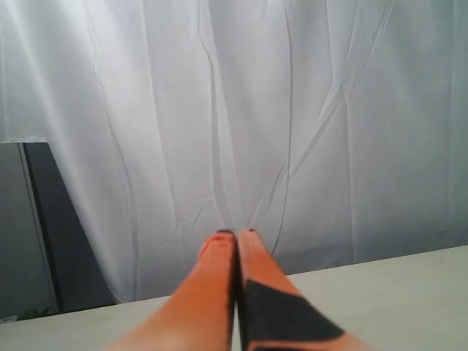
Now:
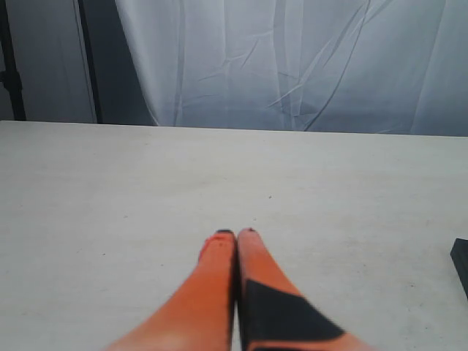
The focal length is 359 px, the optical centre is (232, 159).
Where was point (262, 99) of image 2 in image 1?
hidden
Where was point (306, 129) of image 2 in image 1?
hidden
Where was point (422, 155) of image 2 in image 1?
[367, 288]
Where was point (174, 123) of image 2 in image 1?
[134, 296]
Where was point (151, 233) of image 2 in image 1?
out of view
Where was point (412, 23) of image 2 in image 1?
[327, 170]
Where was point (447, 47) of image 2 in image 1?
[362, 183]
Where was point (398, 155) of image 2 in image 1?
[347, 292]
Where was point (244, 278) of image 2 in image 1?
on the gripper
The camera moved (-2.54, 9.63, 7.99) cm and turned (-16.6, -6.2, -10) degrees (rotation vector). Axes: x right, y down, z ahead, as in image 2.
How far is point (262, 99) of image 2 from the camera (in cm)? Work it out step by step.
Same point in image 1: hidden, so can't triangulate
Depth by eye ≈ 75.9 cm
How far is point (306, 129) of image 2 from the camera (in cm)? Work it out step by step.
Same point in image 1: hidden, so can't triangulate
Depth by eye ≈ 79.1 cm
